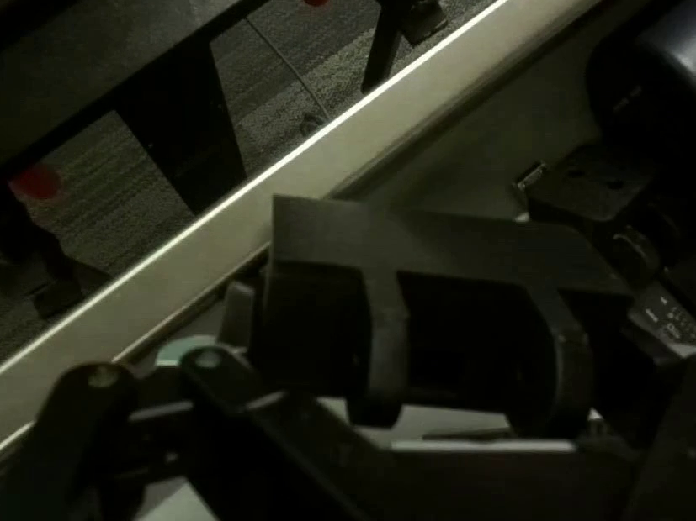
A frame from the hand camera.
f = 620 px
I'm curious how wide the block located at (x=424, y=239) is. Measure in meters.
0.045 m

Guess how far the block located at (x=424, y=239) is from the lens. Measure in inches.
5.4 in

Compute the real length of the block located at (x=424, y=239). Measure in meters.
0.062 m

